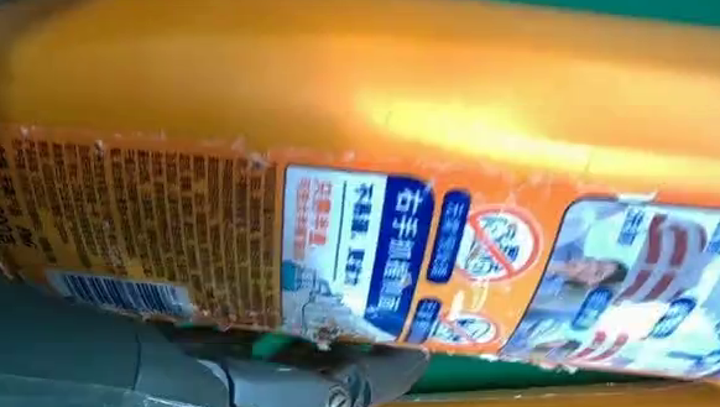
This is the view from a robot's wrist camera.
Report the point-to-point distance between the spot at pixel <272, 66> and the spot at pixel <129, 79>.
A. 2 centimetres
B. 1 centimetre
A
Judge whether the spot at pixel <272, 66> lies more than 10 centimetres away from the camera.
A. No
B. Yes
A
More than 20 centimetres between the camera and the spot at pixel <135, 99>?
A. No
B. Yes
A
